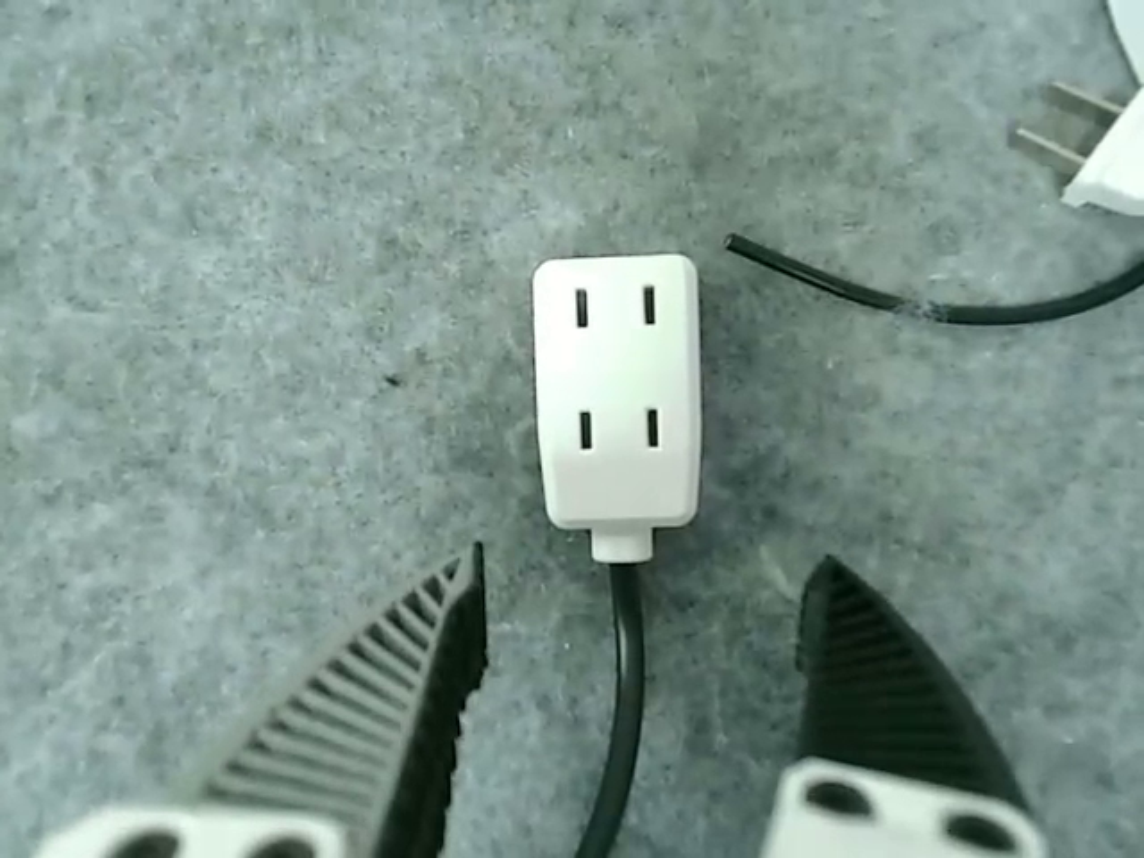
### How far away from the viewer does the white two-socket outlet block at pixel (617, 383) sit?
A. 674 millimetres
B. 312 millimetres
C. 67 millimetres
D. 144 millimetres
D. 144 millimetres

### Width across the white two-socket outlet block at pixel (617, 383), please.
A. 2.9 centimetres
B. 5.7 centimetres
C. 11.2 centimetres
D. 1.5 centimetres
A. 2.9 centimetres

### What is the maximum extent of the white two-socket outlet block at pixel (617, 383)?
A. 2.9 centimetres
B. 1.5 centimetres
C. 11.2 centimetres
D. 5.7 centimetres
D. 5.7 centimetres

